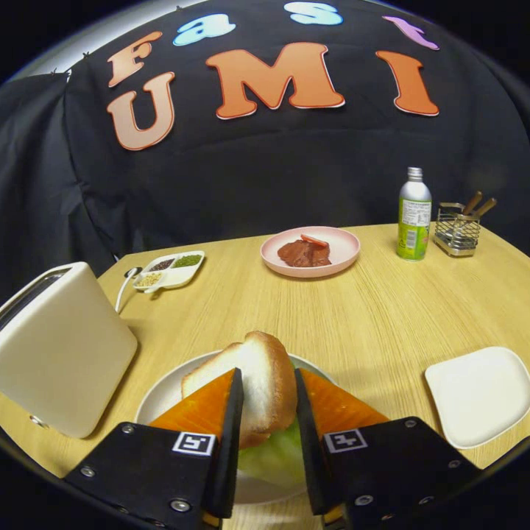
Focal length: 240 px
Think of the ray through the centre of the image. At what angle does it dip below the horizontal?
27°.

